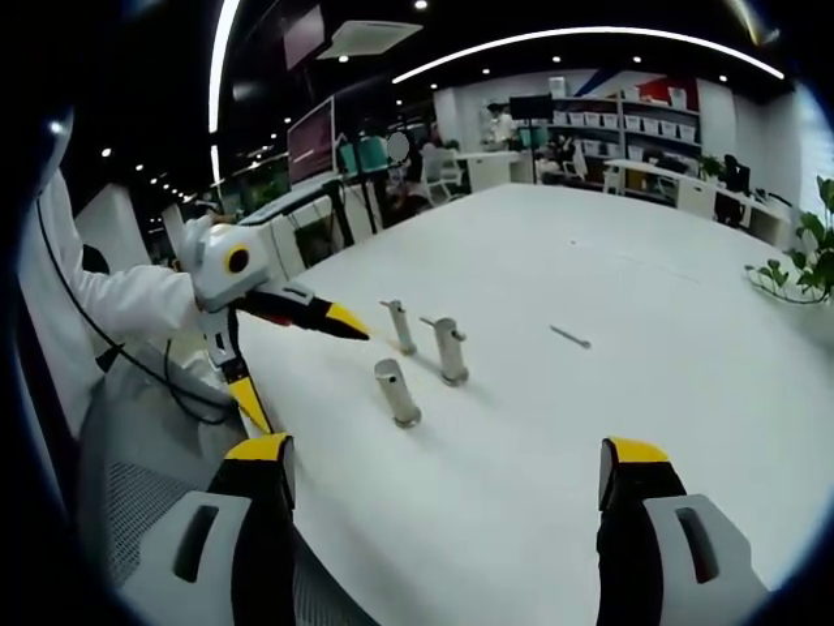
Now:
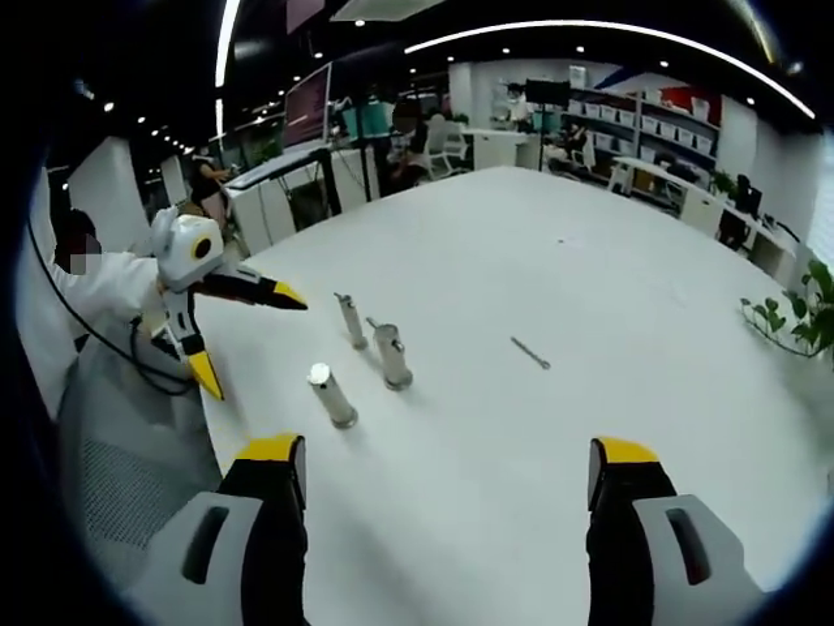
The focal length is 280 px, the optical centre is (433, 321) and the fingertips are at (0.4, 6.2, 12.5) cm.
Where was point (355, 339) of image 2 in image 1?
[404, 345]
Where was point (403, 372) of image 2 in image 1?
[460, 368]
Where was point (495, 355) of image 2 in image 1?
[540, 342]
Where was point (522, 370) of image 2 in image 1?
[567, 354]
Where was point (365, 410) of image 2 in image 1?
[427, 407]
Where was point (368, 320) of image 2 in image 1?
[421, 319]
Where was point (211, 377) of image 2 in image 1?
[256, 407]
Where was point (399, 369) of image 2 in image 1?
[456, 365]
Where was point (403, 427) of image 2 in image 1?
[467, 417]
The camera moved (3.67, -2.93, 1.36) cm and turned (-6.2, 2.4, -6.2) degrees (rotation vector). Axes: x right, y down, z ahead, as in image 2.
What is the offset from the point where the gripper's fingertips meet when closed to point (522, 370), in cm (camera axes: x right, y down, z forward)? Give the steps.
In image 1: (567, 354)
Lens distortion: small
Corrected for the turn = (567, 354) rotated by (6.2, -2.4, 6.2) degrees = (549, 337)
Disparity in y = 337 - 370 = -33 px
Pixels from centre = 337 - 321 = 16 px
Depth = (focal length × move down - pixels from centre × move ahead) / disparity = (280 × (-2.93) - 16 × 1.36) / (-33) = (-820.4 - 21.76) / (-33) = -842.16 / (-33) = 25.5 cm
Right of the camera ≈ 8.5 cm
Down from the camera ≈ 4.6 cm
From the fingertips = (right, down, depth) - fingertips = (8.5, 4.6, 25.5) - (0.4, 6.2, 12.5) = (8.1, -1.6, 13.0) cm
Is that point where the fingertips would close? no
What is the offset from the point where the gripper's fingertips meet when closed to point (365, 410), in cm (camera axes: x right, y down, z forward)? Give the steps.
In image 1: (427, 407)
Lens distortion: too large to triangulate
Depth by eye ≈ 23.3 cm
Right of the camera ≈ -6.0 cm
Down from the camera ≈ 7.8 cm
From the fingertips = (right, down, depth) - fingertips = (-6.0, 7.8, 23.3) - (0.4, 6.2, 12.5) = (-6.4, 1.6, 10.8) cm
Is that point where the fingertips would close? no
